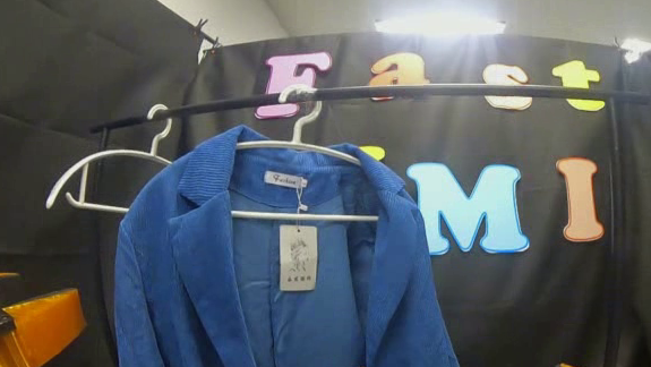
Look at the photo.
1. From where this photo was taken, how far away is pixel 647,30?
189.6 centimeters.
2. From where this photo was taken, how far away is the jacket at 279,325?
44.7 centimeters.
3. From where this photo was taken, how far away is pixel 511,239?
87.8 centimeters.
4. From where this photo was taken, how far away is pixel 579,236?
82.7 centimeters.
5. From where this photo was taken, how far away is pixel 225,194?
39.6 centimeters.
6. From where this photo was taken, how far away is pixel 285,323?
45.2 centimeters.
